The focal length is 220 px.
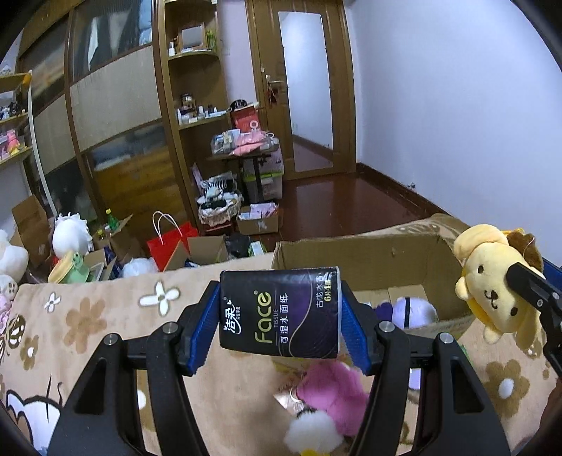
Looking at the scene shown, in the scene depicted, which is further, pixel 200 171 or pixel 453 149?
pixel 200 171

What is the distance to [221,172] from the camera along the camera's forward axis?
55.99 inches

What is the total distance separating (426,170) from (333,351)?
5.177 feet

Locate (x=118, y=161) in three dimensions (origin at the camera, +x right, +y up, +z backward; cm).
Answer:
(-103.8, 44.2, -107.3)

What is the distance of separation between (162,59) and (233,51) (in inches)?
30.10

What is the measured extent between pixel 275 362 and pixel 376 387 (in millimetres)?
201

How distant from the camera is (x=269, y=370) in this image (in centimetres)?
23.8

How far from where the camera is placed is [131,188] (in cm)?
117.7

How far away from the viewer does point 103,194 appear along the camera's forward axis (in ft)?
3.673

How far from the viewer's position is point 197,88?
111.5 centimetres

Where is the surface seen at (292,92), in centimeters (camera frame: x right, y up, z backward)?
(12.7, 120.4, -163.3)

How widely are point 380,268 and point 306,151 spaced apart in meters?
1.847

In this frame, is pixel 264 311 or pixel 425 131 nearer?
pixel 264 311

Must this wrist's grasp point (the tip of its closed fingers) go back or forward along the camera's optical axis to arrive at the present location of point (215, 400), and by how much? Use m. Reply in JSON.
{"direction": "forward", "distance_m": 0.070}

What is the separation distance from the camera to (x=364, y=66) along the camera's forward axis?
143.5 cm

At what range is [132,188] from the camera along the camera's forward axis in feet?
3.867

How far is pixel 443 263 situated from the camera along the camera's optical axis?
237 mm

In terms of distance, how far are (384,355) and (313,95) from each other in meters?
2.044

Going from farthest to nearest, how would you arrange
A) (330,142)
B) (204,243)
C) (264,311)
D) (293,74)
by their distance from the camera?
(330,142), (293,74), (204,243), (264,311)

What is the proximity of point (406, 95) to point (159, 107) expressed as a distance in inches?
63.66

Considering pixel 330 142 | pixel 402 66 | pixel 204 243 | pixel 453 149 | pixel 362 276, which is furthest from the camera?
pixel 330 142

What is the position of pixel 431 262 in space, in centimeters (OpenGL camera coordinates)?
(23.8, -5.2, -27.4)

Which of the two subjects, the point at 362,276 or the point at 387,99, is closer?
the point at 362,276

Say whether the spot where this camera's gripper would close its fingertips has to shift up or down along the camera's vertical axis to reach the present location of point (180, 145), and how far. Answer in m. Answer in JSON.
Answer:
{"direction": "up", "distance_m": 0.506}

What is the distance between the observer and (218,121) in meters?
1.249

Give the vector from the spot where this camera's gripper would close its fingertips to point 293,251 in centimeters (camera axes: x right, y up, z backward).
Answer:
(2.1, 0.5, -16.6)

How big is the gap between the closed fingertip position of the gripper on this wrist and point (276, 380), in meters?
0.182
